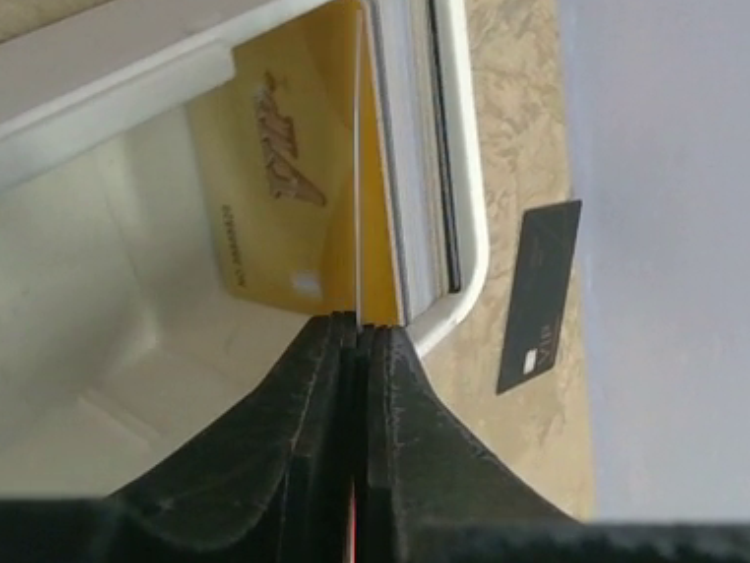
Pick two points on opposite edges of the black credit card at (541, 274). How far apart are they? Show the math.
Actual size ~ 8.4 cm
Edges: (525, 380), (552, 205)
Size in pixels = sqrt((552 - 525)**2 + (380 - 205)**2) = 177 px
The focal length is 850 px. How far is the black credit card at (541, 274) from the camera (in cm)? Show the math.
Depth = focal length * actual size / size in pixels = 850 * 8.4 / 177 = 40.3 cm
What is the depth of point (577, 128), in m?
0.378
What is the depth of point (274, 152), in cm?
20.1
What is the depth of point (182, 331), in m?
0.222
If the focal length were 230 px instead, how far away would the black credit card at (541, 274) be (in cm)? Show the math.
Depth = focal length * actual size / size in pixels = 230 * 8.4 / 177 = 10.9 cm
